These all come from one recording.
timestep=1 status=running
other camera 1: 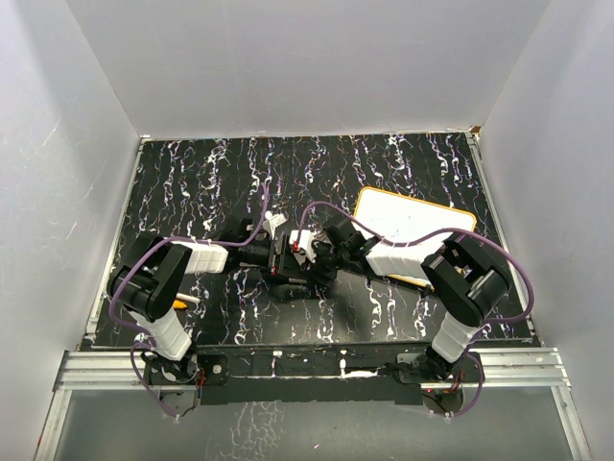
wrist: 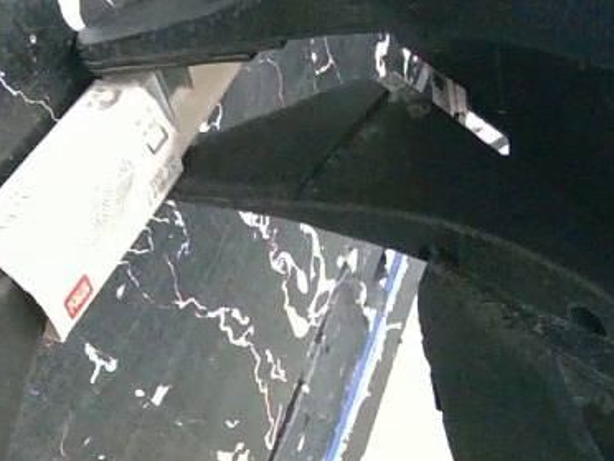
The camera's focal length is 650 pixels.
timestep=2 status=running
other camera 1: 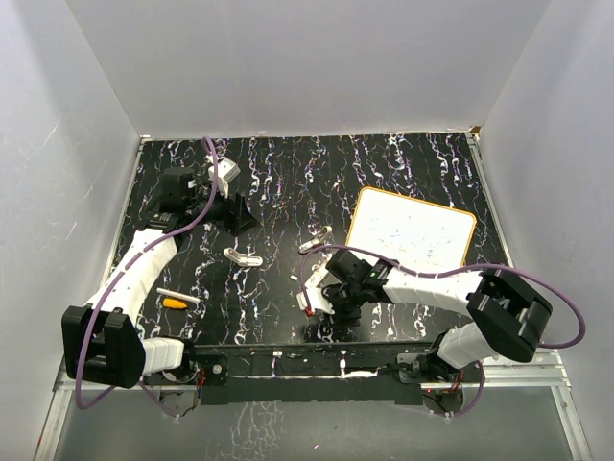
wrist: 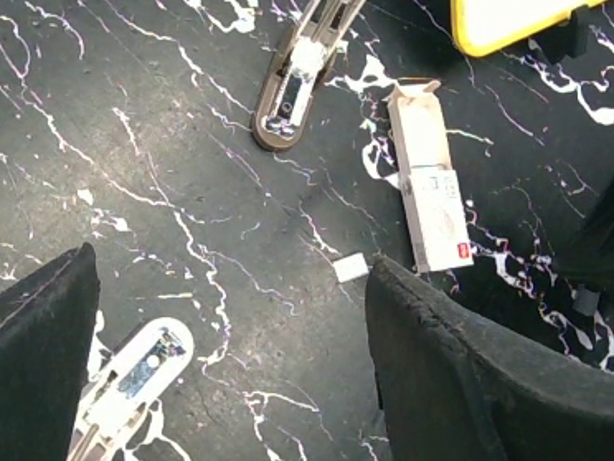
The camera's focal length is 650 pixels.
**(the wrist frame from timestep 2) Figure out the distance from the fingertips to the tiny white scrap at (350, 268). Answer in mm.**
215

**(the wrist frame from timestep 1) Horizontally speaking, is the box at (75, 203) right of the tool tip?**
no

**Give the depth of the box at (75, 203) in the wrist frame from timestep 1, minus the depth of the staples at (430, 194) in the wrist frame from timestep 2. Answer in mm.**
-217

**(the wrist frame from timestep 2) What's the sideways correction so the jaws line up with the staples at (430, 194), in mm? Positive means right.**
107

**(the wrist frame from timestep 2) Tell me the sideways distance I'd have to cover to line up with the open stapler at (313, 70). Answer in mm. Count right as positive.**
42

